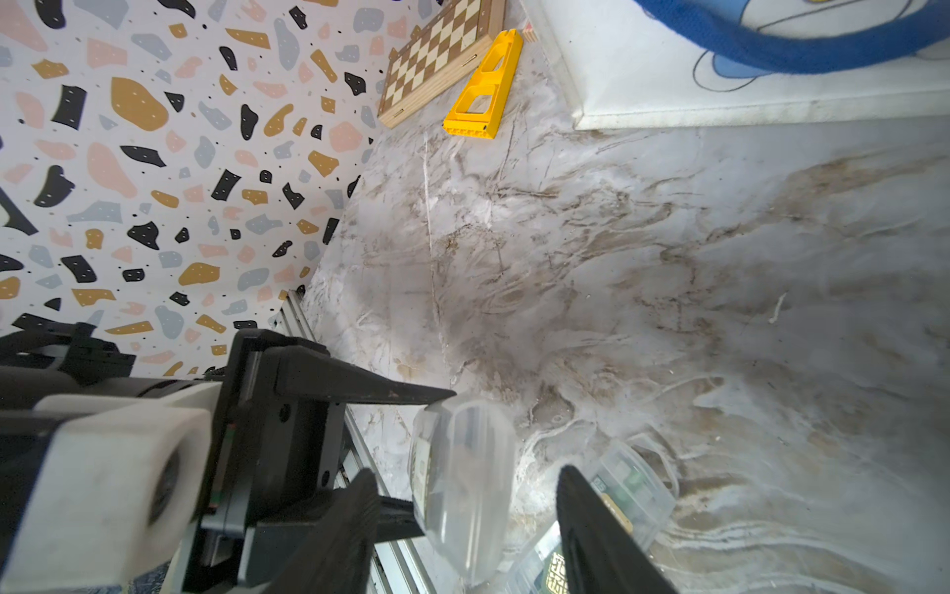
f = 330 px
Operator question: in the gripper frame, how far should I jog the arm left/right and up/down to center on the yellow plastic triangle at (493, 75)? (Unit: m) right by 0.027 m, then up by 0.130 m
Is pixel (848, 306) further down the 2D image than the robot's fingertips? no
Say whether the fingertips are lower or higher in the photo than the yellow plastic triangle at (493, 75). lower
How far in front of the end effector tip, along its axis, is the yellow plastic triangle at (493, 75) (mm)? 414 mm
